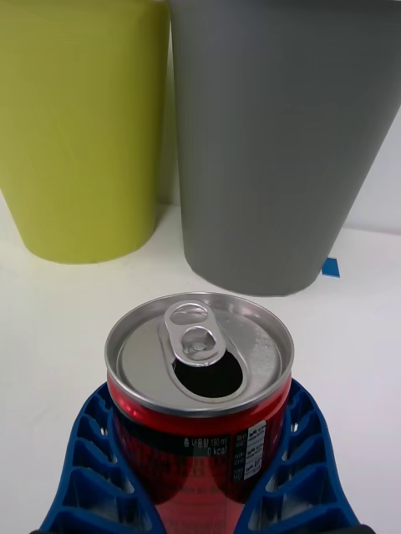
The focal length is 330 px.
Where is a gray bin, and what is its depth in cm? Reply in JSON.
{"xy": [280, 143], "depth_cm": 22.5}
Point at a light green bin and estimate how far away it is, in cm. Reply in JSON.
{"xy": [83, 126], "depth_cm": 26.2}
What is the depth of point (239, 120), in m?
0.222
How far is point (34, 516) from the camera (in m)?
0.166
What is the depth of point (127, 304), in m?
0.299
